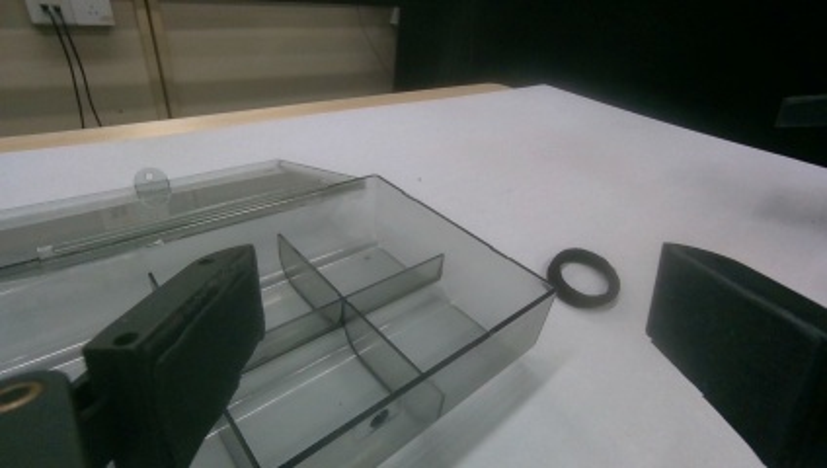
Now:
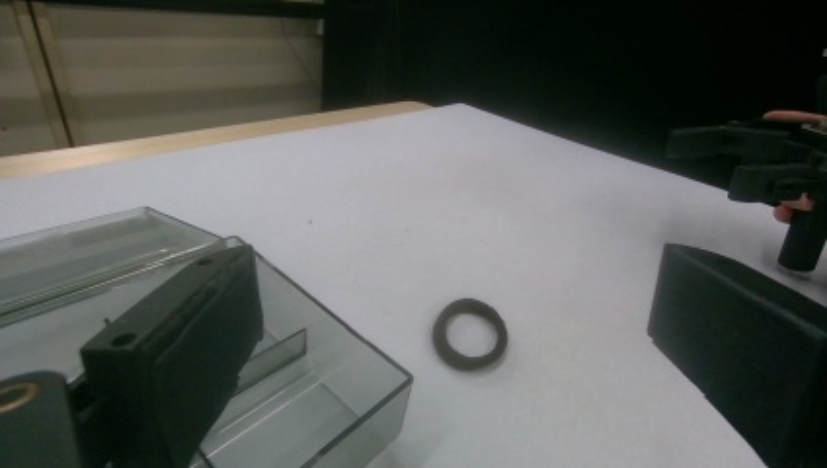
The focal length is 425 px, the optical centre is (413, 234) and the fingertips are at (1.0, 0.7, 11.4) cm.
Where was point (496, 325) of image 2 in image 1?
[606, 273]
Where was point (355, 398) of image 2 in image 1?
[489, 314]
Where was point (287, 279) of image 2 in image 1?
[426, 207]
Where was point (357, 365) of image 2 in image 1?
[496, 282]
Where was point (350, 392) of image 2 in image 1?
[482, 309]
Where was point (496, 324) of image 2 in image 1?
[606, 273]
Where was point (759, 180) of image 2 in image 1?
out of view
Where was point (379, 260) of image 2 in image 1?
[488, 212]
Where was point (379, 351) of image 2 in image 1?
[522, 266]
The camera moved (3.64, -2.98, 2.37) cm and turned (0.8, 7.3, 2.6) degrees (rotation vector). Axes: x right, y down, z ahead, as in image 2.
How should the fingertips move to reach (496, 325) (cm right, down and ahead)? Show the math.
In image 1: (606, 273)
Lens distortion: small
Without the rotation = (606, 273) rotated by (-0.8, -7.3, -2.6) degrees = (546, 270)
Parallax in y = 270 - 325 = -55 px
Pixels from centre = 270 - 234 = 36 px
Depth = (focal length * move down - pixels from centre * move ahead) / parallax = (425 * (-2.98) - 36 * 2.37) / (-55) = (-1266.5 - 85.32) / (-55) = -1351.82 / (-55) = 24.6 cm
Right of the camera = (x - centre x) * depth / focal length = (496 - 413) * 24.6 / 425 = 4.8 cm
Down from the camera = (y - centre y) * depth / focal length = (325 - 234) * 24.6 / 425 = 5.3 cm
From the fingertips = (right, down, depth) - fingertips = (4.8, 5.3, 24.6) - (1.0, 0.7, 11.4) = (3.8, 4.6, 13.2) cm
Would the fingertips close on that exact spot? no
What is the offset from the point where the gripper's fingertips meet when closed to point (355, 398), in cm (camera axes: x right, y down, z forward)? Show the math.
In image 1: (489, 314)
Lens distortion: small
Without the rotation = (489, 314) rotated by (-0.8, -7.3, -2.6) degrees = (438, 317)
Parallax in x = 438 - 355 = 83 px
Pixels from centre = 438 - 413 = 25 px
Depth = (focal length * move right - pixels from centre * move ahead) / parallax = (425 * 3.64 - 25 * 2.37) / 83 = (1547 - 59.25) / 83 = 1487.75 / 83 = 17.9 cm
Right of the camera = (x - centre x) * depth / focal length = (355 - 413) * 17.9 / 425 = -2.4 cm
Down from the camera = (y - centre y) * depth / focal length = (398 - 234) * 17.9 / 425 = 6.9 cm
From the fingertips = (right, down, depth) - fingertips = (-2.4, 6.9, 17.9) - (1.0, 0.7, 11.4) = (-3.4, 6.2, 6.5) cm
Would the fingertips close on that exact spot? no
